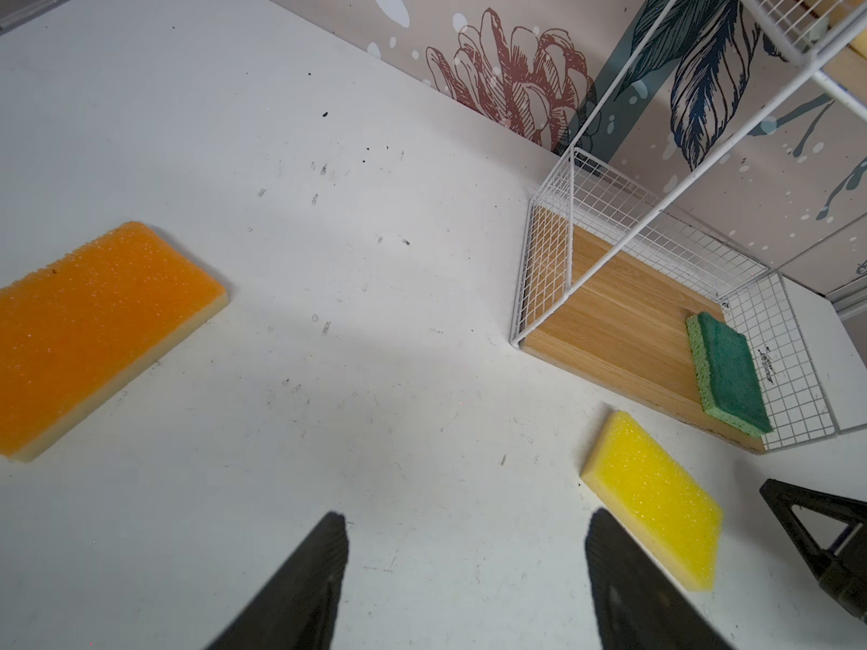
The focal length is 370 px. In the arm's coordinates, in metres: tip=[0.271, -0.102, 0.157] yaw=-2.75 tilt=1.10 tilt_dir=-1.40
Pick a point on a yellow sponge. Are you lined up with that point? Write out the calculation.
Yellow sponge: at (642, 483)
Going straight down, the gripper lands at: (354, 555)
Gap right in the picture ≈ 0.213 m
Gap up in the picture ≈ 0.046 m
Picture right, in the arm's axes = (cos(yaw), sin(yaw)) = (cos(-2.75), sin(-2.75)) = (-0.924, -0.382)
Picture up, in the arm's axes = (-sin(yaw), cos(yaw)) = (0.382, -0.924)
Move = gap right × picture right + gap up × picture up = 0.213 × (-0.924, -0.382) + 0.046 × (0.382, -0.924) = (-0.179, -0.124) m
Goal = tip + move = (0.271, -0.102) + (-0.179, -0.124) = (0.092, -0.226) m
Distance to move = √((-0.179)² + (-0.124)²) = 0.218 m
Lined up (within 0.02 m)? 0.218 ≥ 0.02, so no
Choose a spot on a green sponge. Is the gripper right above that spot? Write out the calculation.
Green sponge: at (729, 384)
Going straight down, the gripper lands at: (354, 555)
Gap right in the picture ≈ 0.348 m
Gap up in the picture ≈ 0.141 m
Picture right, in the arm's axes = (cos(yaw), sin(yaw)) = (cos(-2.75), sin(-2.75)) = (-0.924, -0.382)
Picture up, in the arm's axes = (-sin(yaw), cos(yaw)) = (0.382, -0.924)
Move = gap right × picture right + gap up × picture up = 0.348 × (-0.924, -0.382) + 0.141 × (0.382, -0.924) = (-0.268, -0.263) m
Goal = tip + move = (0.271, -0.102) + (-0.268, -0.263) = (0.003, -0.365) m
Distance to move = √((-0.268)² + (-0.263)²) = 0.375 m
Lined up (within 0.02 m)? 0.375 ≥ 0.02, so no
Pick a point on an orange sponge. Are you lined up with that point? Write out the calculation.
Orange sponge: at (64, 335)
Going straight down, the gripper lands at: (354, 555)
Gap right in the picture ≈ -0.163 m
Gap up in the picture ≈ 0.087 m
Picture right, in the arm's axes = (cos(yaw), sin(yaw)) = (cos(-2.75), sin(-2.75)) = (-0.924, -0.382)
Picture up, in the arm's axes = (-sin(yaw), cos(yaw)) = (0.382, -0.924)
Move = gap right × picture right + gap up × picture up = -0.163 × (-0.924, -0.382) + 0.087 × (0.382, -0.924) = (0.184, -0.018) m
Goal = tip + move = (0.271, -0.102) + (0.184, -0.018) = (0.455, -0.120) m
Distance to move = √(0.184² + (-0.018)²) = 0.185 m
Lined up (within 0.02 m)? 0.185 ≥ 0.02, so no
